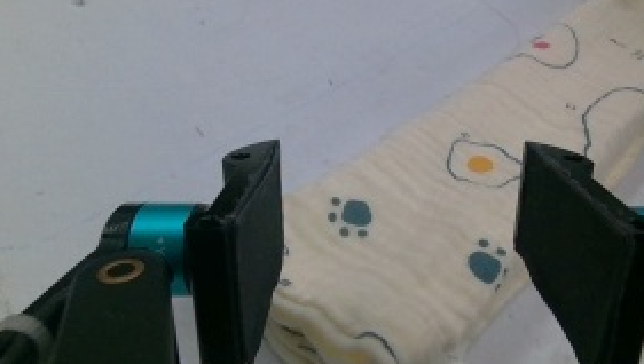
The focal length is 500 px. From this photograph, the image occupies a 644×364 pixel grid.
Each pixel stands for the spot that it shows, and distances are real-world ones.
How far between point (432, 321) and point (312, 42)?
16.2 cm

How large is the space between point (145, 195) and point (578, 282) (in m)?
0.149

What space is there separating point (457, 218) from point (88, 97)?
0.155 metres

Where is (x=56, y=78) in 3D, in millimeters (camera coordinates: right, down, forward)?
(-111, -43, 212)

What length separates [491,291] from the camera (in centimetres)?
14.8

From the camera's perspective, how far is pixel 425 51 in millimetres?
258

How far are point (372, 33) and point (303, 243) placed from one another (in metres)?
0.149

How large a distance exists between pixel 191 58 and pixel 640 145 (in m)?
0.219

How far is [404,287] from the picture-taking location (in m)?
0.140

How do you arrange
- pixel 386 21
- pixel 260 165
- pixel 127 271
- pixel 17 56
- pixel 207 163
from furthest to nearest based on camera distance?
pixel 386 21, pixel 17 56, pixel 207 163, pixel 260 165, pixel 127 271

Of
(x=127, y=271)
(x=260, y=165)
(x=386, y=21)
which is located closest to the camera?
(x=127, y=271)

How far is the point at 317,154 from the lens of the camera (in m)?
0.206

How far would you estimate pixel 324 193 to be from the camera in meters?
0.170

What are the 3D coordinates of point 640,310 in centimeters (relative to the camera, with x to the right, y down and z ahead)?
(4.6, 1.8, 6.9)

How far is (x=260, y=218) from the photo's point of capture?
0.087 metres

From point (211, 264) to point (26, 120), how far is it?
160 mm

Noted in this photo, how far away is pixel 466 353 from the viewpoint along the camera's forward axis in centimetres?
16.4

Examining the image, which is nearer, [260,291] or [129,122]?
[260,291]

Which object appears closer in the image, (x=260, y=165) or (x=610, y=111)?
(x=260, y=165)

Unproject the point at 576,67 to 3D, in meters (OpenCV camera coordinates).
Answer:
(0.124, -0.056, 0.232)

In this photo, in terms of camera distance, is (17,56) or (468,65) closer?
(17,56)

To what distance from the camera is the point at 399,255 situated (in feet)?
0.497

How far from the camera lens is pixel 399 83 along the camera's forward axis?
0.788 feet
